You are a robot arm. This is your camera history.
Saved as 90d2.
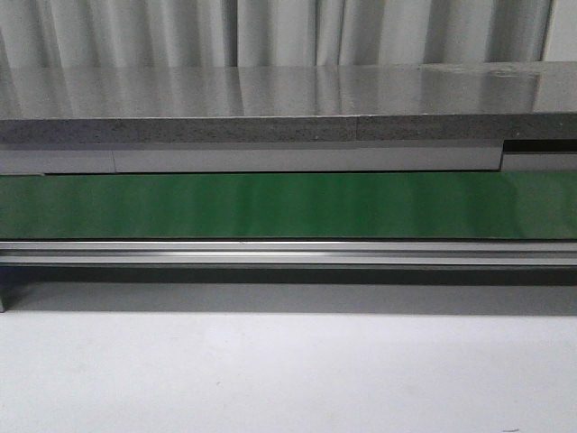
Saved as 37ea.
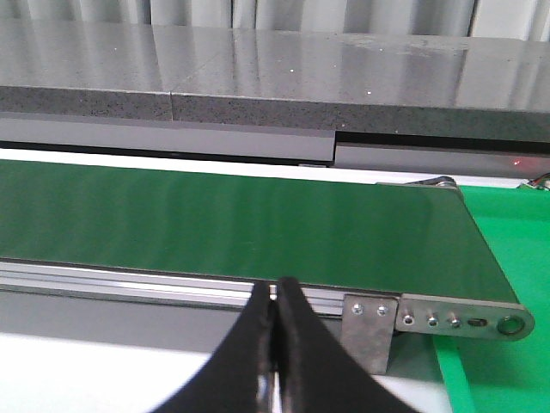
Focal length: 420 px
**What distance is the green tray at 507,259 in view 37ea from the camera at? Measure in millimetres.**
approximately 415 millimetres

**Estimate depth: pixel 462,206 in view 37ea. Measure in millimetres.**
approximately 368 millimetres

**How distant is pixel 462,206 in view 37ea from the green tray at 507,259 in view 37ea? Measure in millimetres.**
approximately 96 millimetres

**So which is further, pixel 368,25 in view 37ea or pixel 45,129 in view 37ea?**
pixel 368,25 in view 37ea

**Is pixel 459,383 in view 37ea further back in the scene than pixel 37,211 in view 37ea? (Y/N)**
N

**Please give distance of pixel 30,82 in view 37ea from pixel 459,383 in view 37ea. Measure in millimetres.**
approximately 604 millimetres

